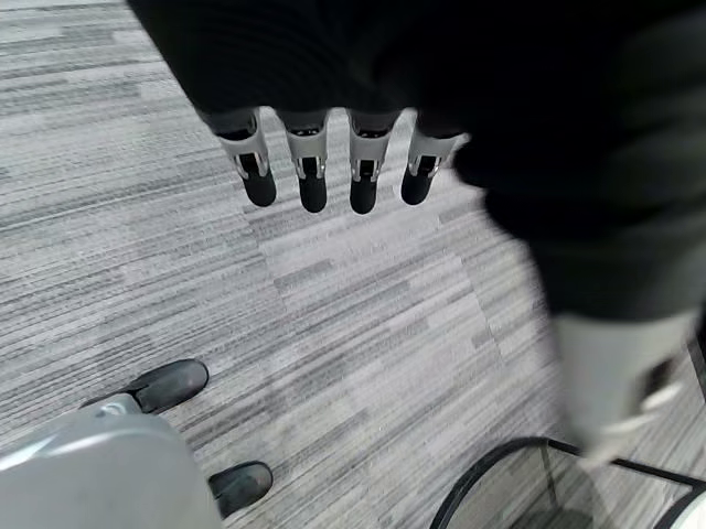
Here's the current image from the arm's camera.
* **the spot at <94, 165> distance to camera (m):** 0.56
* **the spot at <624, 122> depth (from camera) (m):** 0.06
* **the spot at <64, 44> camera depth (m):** 0.56
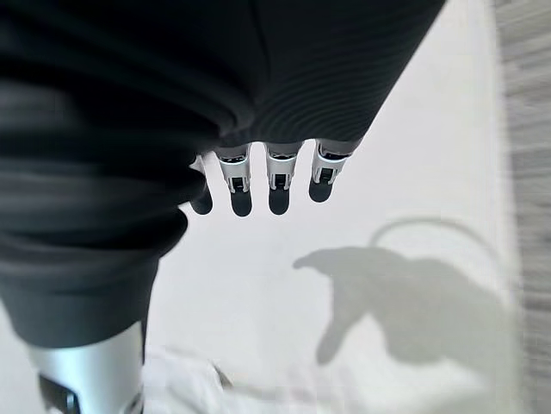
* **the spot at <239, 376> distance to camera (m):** 0.30
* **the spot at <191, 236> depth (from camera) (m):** 0.48
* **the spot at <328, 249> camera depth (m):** 0.31
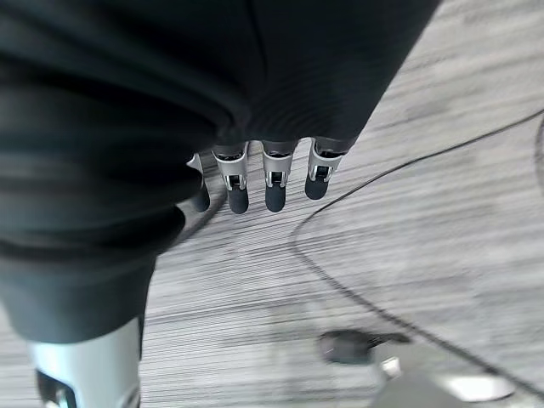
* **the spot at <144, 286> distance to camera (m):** 0.08
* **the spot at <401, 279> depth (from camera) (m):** 0.58
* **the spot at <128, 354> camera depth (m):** 0.09
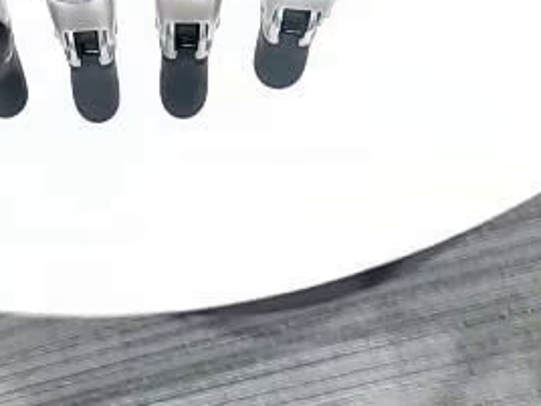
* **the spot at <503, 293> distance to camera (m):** 0.65
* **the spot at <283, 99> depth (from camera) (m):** 0.27
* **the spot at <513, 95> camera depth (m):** 0.26
